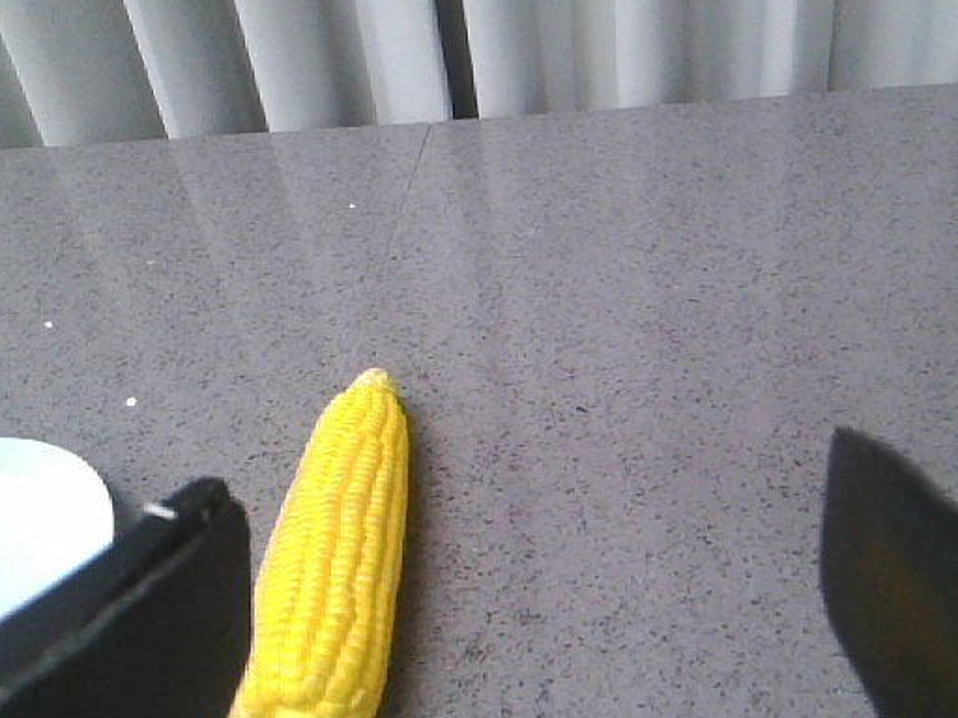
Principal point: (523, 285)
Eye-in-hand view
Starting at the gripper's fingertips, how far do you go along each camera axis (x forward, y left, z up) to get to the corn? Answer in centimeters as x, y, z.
(16.6, 6.7, -9.1)

